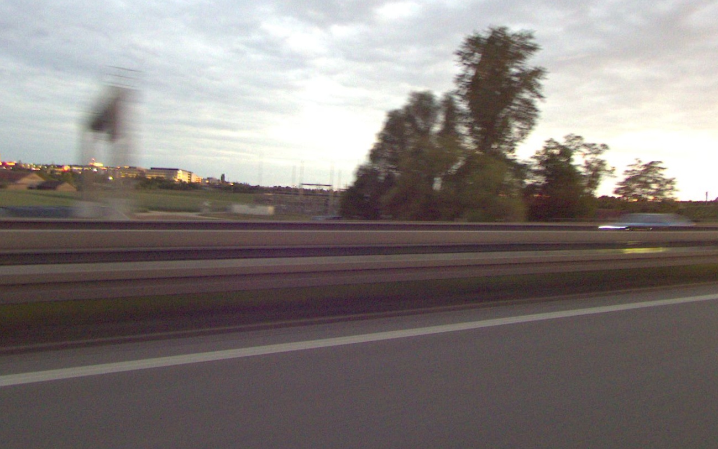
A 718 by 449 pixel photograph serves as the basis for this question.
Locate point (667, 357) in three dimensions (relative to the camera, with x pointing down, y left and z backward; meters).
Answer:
(1.38, -3.31, -6.27)

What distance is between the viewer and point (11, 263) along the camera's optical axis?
25.4 ft

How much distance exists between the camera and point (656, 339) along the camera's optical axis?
7188mm

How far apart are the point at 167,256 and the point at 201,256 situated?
63cm

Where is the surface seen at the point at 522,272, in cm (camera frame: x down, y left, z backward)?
(80, -283, -990)

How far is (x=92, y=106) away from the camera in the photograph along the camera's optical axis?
37000 mm

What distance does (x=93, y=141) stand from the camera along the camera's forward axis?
41325mm

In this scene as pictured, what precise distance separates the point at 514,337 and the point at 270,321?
3037 millimetres

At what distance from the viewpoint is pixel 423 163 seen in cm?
7781

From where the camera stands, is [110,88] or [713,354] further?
[110,88]

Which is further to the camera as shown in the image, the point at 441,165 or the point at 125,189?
the point at 441,165

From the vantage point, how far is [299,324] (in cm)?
694

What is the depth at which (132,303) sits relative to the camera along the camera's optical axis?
22.9 feet

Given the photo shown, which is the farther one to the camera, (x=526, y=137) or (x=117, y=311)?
(x=526, y=137)

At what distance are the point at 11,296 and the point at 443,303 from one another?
598 centimetres

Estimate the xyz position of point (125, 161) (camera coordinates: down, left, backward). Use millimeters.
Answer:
(-3093, 11971, -26758)

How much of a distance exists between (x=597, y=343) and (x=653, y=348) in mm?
577

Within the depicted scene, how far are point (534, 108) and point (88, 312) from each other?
248ft

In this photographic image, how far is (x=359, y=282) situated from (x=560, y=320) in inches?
117

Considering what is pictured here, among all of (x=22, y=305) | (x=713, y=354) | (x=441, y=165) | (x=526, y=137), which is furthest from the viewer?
(x=526, y=137)

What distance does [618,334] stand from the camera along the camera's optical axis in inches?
295

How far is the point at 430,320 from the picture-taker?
25.5 ft

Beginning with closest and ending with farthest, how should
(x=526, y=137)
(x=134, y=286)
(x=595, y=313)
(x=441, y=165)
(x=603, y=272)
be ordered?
(x=134, y=286) → (x=595, y=313) → (x=603, y=272) → (x=441, y=165) → (x=526, y=137)
